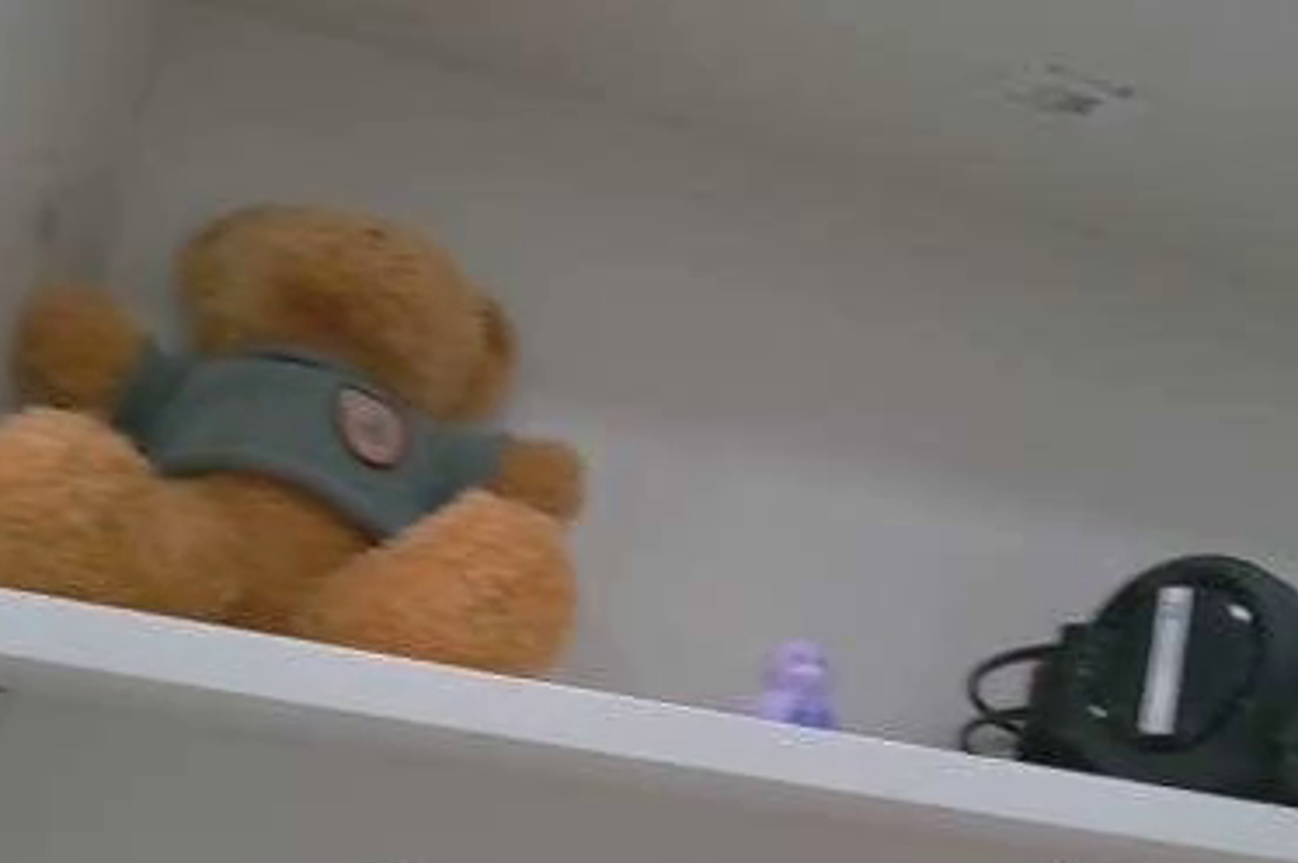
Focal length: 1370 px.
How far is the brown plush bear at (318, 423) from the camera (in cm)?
52.9
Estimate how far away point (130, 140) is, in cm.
63.1
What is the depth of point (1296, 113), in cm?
62.0
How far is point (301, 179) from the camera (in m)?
0.655
